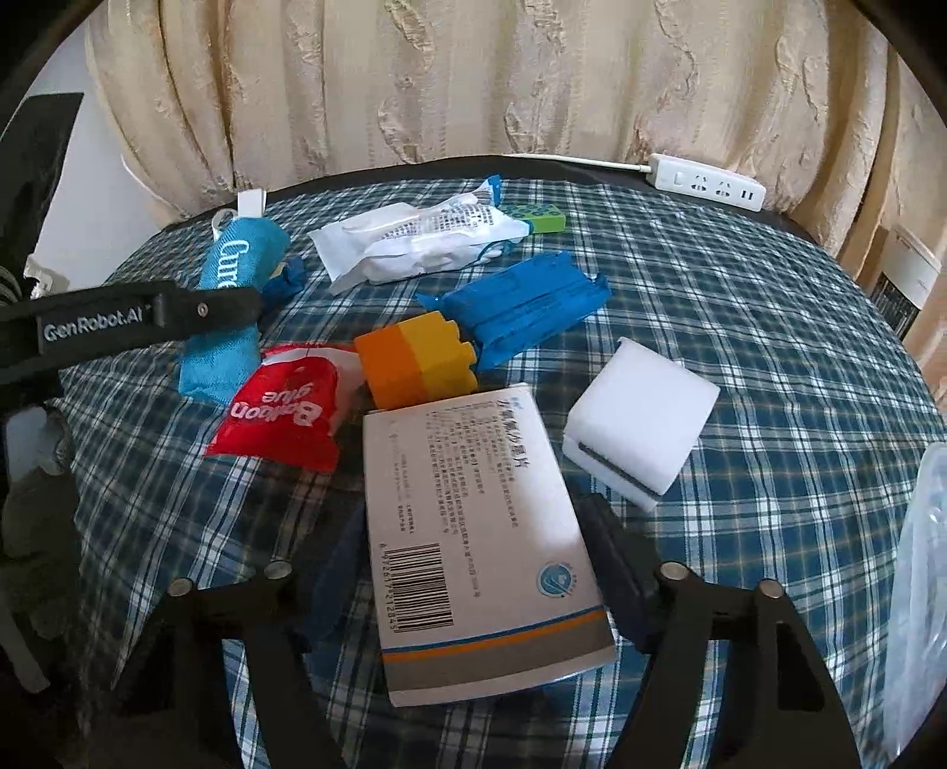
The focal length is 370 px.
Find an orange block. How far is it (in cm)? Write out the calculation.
Position in the image: (409, 364)
Edge pixels: (366, 381), (471, 345)
Size in pixels = sqrt((471 - 366)^2 + (381 - 345)^2) = 111 px
Actual size ≈ 4.2 cm
Depth = focal length * actual size / size in pixels = 370 * 4.2 / 111 = 14.0 cm
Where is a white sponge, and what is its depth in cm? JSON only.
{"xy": [640, 414], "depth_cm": 11.6}
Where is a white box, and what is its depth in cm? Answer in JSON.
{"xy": [474, 533], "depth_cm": 9.9}
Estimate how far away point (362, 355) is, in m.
0.136
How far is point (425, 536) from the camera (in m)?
0.099
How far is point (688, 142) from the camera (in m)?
0.324
